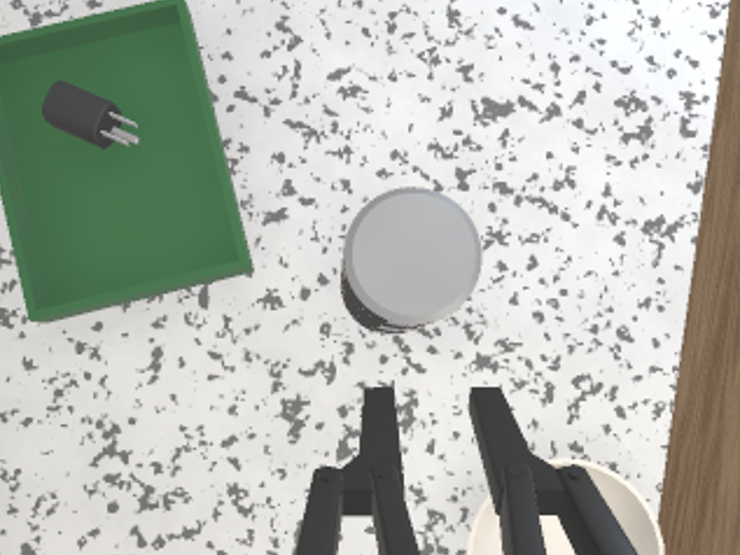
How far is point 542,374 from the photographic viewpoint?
409 mm

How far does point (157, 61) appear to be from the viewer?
419 mm

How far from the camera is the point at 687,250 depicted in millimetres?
427

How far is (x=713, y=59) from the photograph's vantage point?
0.446 m

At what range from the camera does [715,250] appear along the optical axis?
95.4 cm

